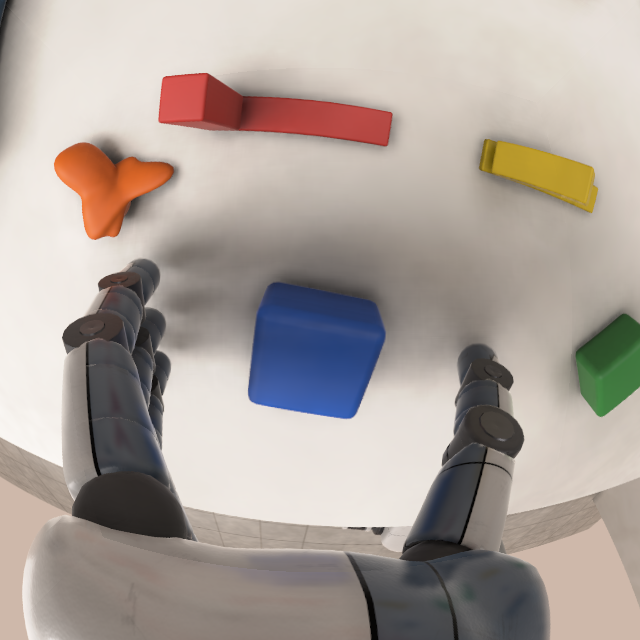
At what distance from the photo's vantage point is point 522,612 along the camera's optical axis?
0.96 inches

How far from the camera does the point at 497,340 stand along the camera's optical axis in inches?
5.99

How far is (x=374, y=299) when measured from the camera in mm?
142

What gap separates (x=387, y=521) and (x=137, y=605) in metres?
0.288

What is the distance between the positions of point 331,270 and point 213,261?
0.170 feet

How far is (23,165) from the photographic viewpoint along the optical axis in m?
0.104

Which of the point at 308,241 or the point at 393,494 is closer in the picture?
the point at 308,241

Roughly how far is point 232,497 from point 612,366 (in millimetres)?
285

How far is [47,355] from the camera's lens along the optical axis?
0.164m

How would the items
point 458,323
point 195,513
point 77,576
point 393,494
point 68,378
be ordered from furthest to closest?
1. point 195,513
2. point 393,494
3. point 458,323
4. point 68,378
5. point 77,576

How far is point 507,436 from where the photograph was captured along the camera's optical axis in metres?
0.080

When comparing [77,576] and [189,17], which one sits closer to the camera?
[77,576]

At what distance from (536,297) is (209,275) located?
161 mm

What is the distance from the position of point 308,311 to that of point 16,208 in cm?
17.7

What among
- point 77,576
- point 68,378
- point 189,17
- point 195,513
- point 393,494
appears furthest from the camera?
point 195,513

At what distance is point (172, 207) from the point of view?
0.122 m

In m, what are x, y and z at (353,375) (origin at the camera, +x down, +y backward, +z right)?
(0.022, -0.125, 0.013)

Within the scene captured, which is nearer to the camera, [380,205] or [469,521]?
[469,521]

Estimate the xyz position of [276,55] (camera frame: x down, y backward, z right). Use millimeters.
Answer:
(-100, -92, -16)

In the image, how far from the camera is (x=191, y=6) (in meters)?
0.078

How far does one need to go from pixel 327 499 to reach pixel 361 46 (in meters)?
0.280

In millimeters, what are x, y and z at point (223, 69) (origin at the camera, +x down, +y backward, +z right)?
(-97, -94, -37)

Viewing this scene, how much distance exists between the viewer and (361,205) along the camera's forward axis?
122 millimetres
